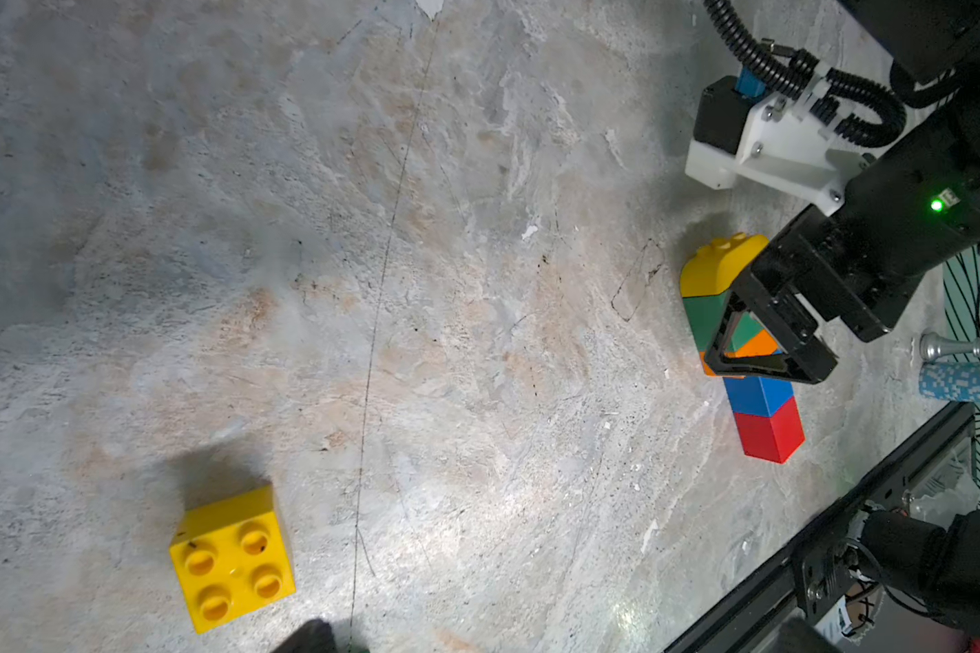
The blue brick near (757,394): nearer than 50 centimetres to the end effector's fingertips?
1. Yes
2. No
1. Yes
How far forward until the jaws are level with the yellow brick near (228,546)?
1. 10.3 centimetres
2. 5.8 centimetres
2. 5.8 centimetres
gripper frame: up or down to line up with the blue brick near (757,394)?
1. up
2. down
2. down
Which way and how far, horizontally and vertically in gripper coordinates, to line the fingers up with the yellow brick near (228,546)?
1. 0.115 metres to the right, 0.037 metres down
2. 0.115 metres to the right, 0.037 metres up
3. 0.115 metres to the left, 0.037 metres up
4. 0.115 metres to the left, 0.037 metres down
4. 0.115 metres to the left, 0.037 metres down
